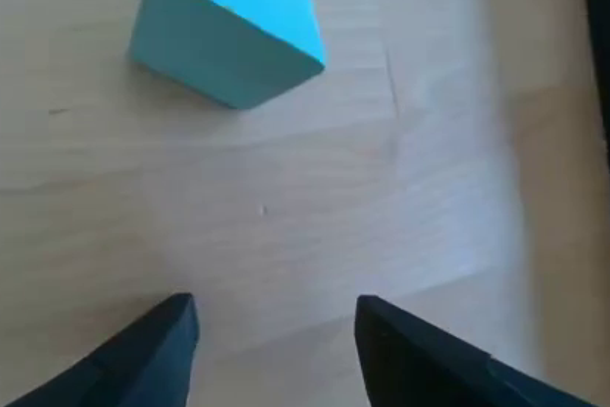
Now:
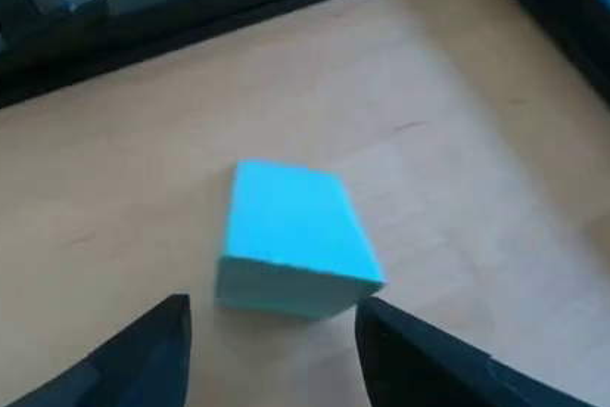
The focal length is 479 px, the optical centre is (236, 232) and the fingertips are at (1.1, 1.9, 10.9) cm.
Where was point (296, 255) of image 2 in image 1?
[239, 4]
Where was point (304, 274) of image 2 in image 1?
[246, 27]
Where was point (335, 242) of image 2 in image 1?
[283, 2]
